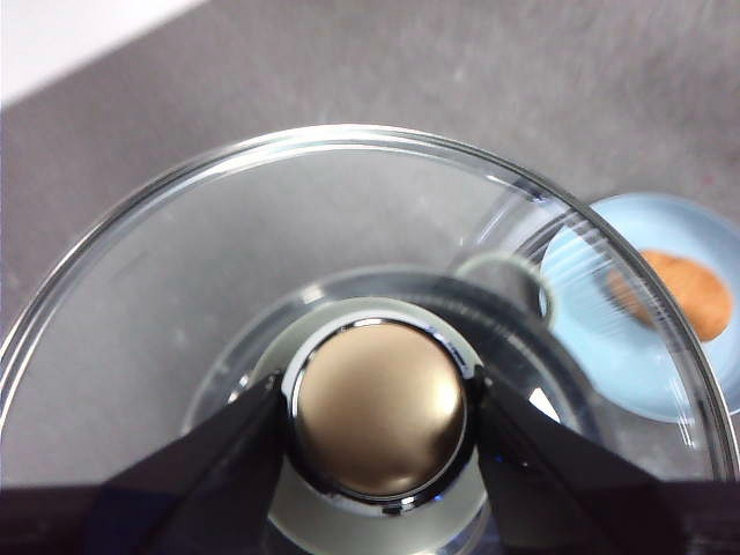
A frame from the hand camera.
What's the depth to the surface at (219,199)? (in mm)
Approximately 515mm.
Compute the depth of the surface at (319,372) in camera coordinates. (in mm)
112mm, roughly.
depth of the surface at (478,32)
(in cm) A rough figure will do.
I'd say 59cm.
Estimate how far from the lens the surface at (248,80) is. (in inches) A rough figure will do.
Around 22in.
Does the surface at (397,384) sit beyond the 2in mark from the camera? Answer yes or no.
yes
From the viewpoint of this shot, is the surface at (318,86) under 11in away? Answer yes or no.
no
